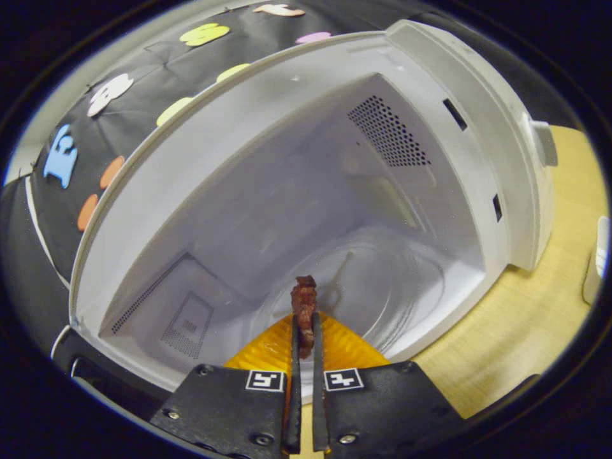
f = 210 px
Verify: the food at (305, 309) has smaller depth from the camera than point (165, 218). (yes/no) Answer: No.
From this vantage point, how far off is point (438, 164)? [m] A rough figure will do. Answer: 0.09
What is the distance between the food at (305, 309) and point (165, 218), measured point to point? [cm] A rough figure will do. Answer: 11
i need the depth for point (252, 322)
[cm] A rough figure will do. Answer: 30
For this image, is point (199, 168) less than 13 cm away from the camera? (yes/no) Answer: Yes.
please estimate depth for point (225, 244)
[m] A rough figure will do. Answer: 0.31
